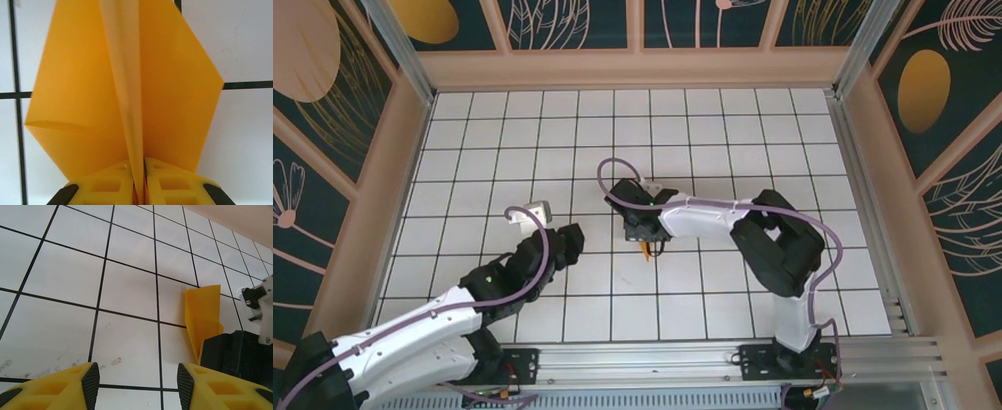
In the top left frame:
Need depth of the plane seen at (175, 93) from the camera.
around 9.5 cm

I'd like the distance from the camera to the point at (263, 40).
around 9.2 cm

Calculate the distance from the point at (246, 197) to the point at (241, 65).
around 7.5 cm

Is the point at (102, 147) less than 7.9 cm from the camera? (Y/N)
N

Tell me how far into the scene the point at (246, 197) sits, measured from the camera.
around 9.5 cm

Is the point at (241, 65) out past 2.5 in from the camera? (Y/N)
Y

